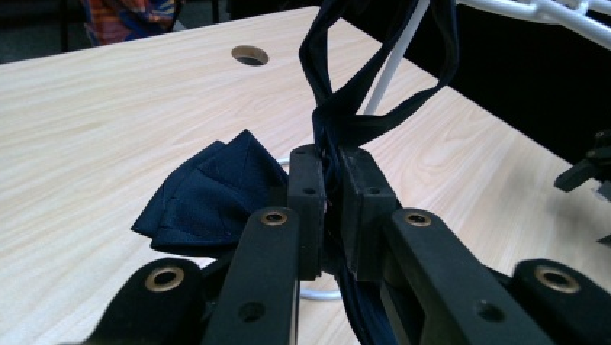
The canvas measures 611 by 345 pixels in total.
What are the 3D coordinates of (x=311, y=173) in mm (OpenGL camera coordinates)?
(2, 0, -97)

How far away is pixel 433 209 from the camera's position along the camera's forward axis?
318mm

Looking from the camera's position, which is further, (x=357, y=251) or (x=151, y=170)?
(x=151, y=170)

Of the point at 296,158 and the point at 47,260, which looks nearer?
the point at 296,158

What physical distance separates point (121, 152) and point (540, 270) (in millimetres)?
292

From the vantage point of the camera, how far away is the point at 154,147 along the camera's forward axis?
0.280 m

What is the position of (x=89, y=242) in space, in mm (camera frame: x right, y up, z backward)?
(-147, -48, -213)

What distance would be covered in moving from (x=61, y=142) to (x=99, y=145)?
0.028m

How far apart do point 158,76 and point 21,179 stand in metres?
0.167

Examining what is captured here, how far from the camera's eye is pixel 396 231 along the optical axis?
7.3 cm

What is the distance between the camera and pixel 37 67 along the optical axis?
308 mm

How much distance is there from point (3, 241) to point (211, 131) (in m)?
0.171

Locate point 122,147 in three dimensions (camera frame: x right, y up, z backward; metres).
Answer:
(-0.158, 0.022, -0.272)

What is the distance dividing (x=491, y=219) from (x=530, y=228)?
1.96 inches

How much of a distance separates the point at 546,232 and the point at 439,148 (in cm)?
14.6

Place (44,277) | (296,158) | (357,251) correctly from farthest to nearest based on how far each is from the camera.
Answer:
(44,277) > (296,158) > (357,251)

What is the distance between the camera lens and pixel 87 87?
0.307 m

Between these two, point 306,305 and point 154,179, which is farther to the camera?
point 154,179

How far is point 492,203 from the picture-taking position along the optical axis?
35.0 centimetres

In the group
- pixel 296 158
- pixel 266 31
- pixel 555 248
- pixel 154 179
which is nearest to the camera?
pixel 296 158

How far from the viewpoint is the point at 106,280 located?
201 millimetres

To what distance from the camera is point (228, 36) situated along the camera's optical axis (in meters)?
0.439

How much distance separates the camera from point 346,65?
1.542 feet
